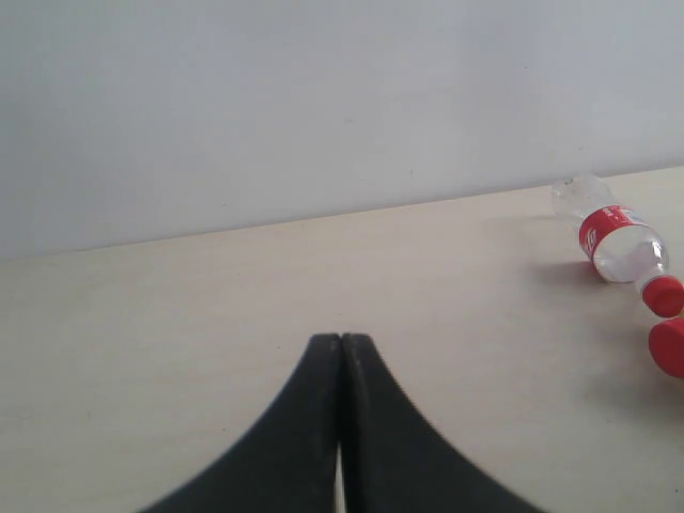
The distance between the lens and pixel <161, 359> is 0.46 m.
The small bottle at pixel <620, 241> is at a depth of 0.48 m.
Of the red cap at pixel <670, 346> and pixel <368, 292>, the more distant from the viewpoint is pixel <368, 292>.
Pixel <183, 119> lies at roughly 0.62 m from the camera.
